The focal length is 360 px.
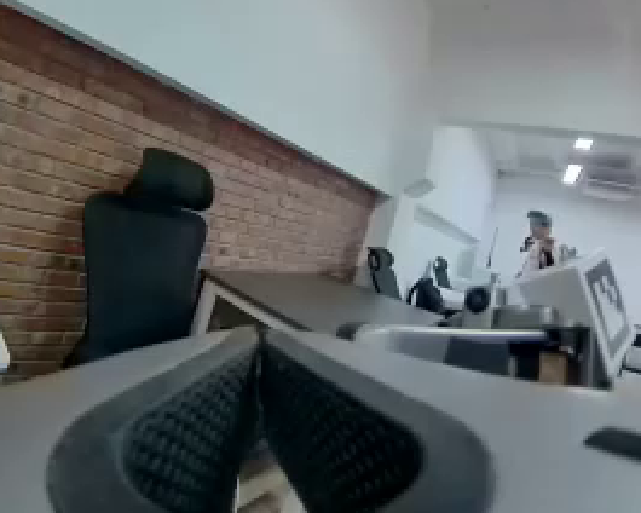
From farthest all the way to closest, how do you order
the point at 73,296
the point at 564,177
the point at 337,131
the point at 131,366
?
1. the point at 564,177
2. the point at 337,131
3. the point at 73,296
4. the point at 131,366

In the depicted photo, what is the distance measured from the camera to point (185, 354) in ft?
0.315

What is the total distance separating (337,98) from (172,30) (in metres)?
1.079

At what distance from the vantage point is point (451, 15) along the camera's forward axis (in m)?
2.674

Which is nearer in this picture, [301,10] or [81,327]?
[81,327]

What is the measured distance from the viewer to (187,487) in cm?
8.8

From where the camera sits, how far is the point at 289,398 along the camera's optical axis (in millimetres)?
106

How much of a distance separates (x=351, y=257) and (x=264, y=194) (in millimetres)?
1216

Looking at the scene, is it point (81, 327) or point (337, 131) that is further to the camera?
point (337, 131)

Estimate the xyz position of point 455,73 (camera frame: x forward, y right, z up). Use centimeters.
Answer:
(267.1, 114.9, 141.0)

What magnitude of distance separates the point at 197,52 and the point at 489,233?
6404 mm

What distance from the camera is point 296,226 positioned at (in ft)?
7.013

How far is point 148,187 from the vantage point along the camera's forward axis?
1067 millimetres

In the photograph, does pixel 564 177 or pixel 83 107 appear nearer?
pixel 83 107

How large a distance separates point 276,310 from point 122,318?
0.562m

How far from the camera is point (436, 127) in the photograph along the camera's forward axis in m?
2.722

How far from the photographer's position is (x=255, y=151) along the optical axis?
1.666m

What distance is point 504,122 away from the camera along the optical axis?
2504 millimetres

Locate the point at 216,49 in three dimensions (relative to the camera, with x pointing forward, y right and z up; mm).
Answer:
(1137, -368, 741)

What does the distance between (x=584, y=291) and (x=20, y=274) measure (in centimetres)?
133.9

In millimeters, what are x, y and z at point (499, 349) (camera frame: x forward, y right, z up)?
(184, 89, -49)

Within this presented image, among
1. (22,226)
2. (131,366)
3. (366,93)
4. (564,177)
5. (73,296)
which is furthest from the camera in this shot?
(564,177)

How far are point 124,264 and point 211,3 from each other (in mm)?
980
